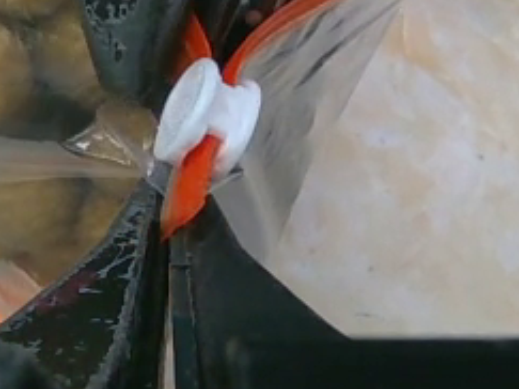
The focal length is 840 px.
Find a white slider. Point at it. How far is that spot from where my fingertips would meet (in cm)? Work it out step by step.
Where the fingertips would meet: pixel (173, 195), depth ≈ 14.9 cm
White slider: pixel (201, 107), depth ≈ 11.3 cm
Ahead = object depth - fingertip depth = 11.3 - 14.9 = -3.6 cm
Right of the fingertips ≈ 0.5 cm
Down from the fingertips ≈ -1.7 cm
Total distance = √(ahead² + right² + down²) = √((-3.6)² + 0.5² + (-1.7)²) = 4.0 cm
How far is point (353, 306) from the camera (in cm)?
37.1
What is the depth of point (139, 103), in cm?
13.7
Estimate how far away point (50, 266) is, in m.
0.195
